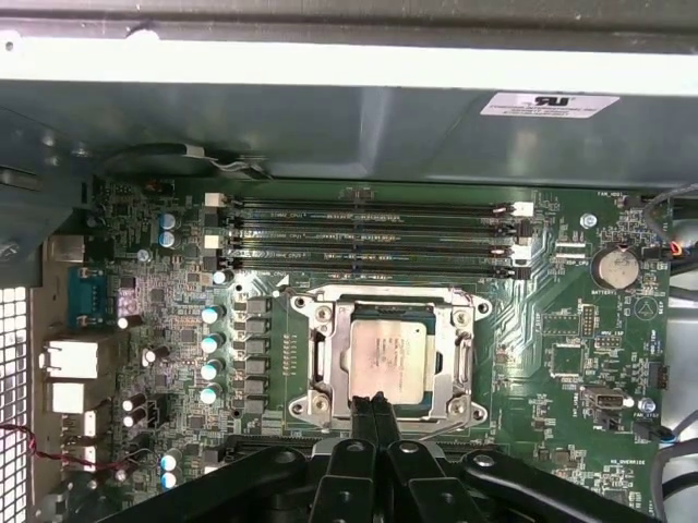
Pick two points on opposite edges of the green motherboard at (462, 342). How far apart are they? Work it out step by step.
Actual size: about 27.9 cm
Edge pixels: (129, 326), (662, 353)
Apparent size = sqrt((662 - 129)^2 + (353 - 326)^2) = 534 px
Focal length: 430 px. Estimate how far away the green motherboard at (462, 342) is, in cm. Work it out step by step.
Depth = focal length * actual size / apparent size = 430 * 27.9 / 534 = 22.5 cm
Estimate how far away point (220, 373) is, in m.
0.229
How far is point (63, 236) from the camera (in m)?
0.203
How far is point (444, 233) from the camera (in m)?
0.222
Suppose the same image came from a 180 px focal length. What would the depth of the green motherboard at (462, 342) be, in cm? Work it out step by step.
Depth = focal length * actual size / apparent size = 180 * 27.9 / 534 = 9.4 cm
